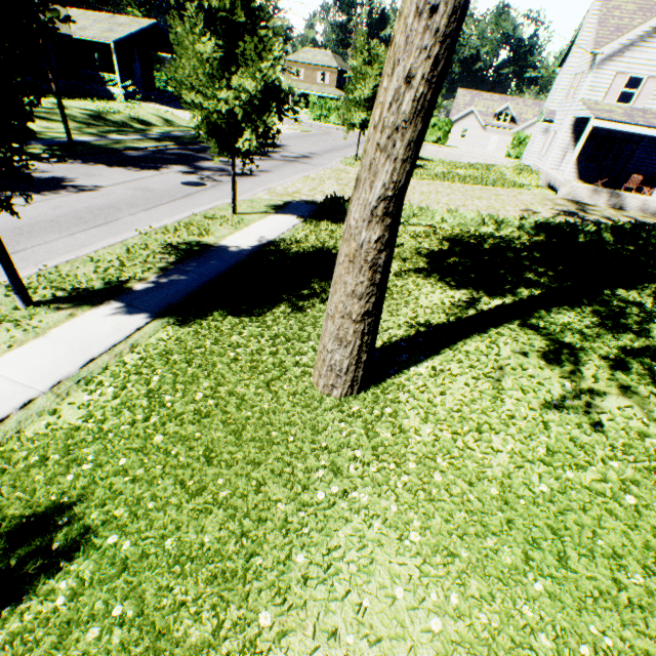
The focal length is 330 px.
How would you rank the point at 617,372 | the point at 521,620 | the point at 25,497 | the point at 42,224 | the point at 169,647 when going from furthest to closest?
the point at 42,224 > the point at 617,372 > the point at 25,497 > the point at 521,620 > the point at 169,647

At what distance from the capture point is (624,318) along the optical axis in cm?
664

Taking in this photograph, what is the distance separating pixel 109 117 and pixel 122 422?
2860cm

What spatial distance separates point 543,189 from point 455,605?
25393 mm

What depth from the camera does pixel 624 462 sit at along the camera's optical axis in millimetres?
3928

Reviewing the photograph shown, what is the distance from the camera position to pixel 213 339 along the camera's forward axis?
584cm

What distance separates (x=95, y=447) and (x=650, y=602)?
18.8 ft

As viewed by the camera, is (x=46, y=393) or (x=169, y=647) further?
(x=46, y=393)

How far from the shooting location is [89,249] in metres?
8.30

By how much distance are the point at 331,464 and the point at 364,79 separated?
25562mm

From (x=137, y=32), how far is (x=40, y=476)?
41.2 m

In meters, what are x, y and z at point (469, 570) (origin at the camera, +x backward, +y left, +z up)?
(-3.01, -1.30, -2.23)

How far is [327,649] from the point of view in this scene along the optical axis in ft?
8.39

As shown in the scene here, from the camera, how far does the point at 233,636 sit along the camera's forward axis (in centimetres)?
260

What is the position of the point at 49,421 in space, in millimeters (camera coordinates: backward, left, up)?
(-4199, 3563, -1201)

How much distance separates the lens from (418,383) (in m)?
5.04

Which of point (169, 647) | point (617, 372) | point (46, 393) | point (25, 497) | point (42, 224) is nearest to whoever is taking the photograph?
point (169, 647)

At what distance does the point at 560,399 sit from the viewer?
15.8 feet

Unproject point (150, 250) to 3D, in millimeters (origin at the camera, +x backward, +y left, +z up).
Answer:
(-8445, 4579, 1993)

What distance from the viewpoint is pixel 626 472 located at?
12.7 ft

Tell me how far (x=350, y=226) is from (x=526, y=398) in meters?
3.57

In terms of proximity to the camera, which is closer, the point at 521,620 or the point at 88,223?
the point at 521,620
